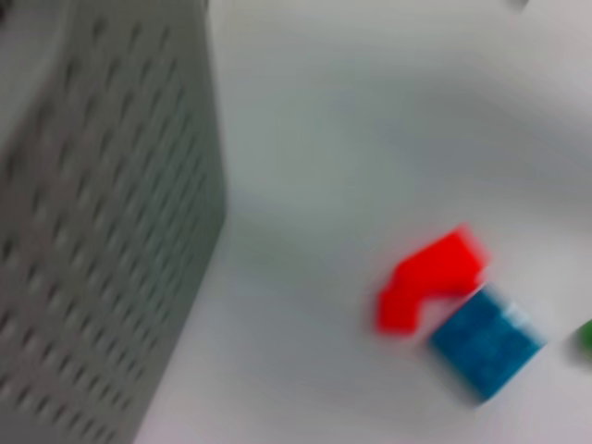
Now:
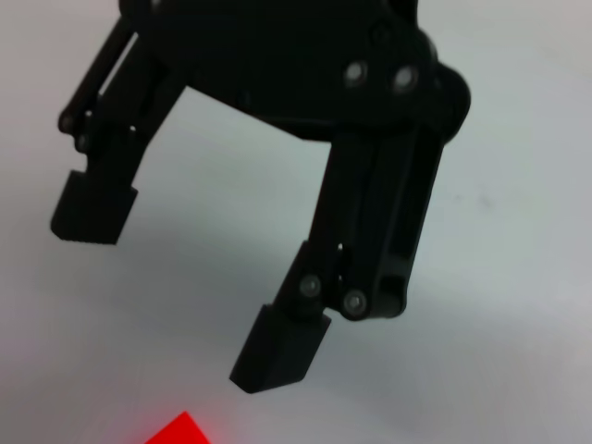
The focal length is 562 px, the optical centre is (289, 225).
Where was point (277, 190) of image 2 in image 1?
[530, 63]
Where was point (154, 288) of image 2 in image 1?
[416, 136]
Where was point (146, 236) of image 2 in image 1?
[406, 93]
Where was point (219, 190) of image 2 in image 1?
[473, 59]
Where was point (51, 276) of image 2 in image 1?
[326, 117]
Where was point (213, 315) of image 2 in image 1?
[470, 164]
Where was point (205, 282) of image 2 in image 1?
[462, 136]
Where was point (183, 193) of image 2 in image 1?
[439, 60]
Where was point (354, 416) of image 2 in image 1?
out of view
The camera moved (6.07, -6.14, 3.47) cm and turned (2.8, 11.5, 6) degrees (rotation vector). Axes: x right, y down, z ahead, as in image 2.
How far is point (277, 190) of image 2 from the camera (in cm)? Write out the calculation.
In image 1: (530, 63)
Lens distortion: small
Corrected for the turn = (530, 63) rotated by (-2.8, -11.5, -6) degrees = (388, 84)
Disparity in x = 388 - 277 = 111 px
Pixels from centre = 388 - 289 = 99 px
Depth = (focal length * move right - pixels from centre * move ahead) / disparity = (562 * 6.07 - 99 * 3.47) / 111 = (3411.34 - 343.53) / 111 = 3067.81 / 111 = 27.6 cm
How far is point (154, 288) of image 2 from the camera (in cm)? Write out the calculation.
In image 1: (416, 136)
Lens distortion: small
Corrected for the turn = (416, 136) rotated by (-2.8, -11.5, -6) degrees = (293, 159)
Disparity in x = 293 - 154 = 139 px
Pixels from centre = 293 - 289 = 4 px
Depth = (focal length * move right - pixels from centre * move ahead) / disparity = (562 * 6.07 - 4 * 3.47) / 139 = (3411.34 - 13.88) / 139 = 3397.46 / 139 = 24.4 cm
